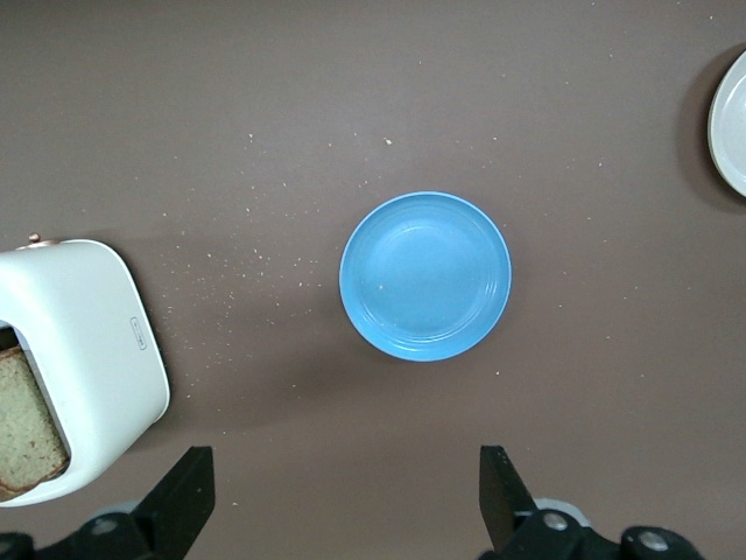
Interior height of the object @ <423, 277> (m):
0.016
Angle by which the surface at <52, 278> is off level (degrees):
88
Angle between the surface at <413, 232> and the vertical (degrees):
87
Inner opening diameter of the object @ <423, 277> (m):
0.185
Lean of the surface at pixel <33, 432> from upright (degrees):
1
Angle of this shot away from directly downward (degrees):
10
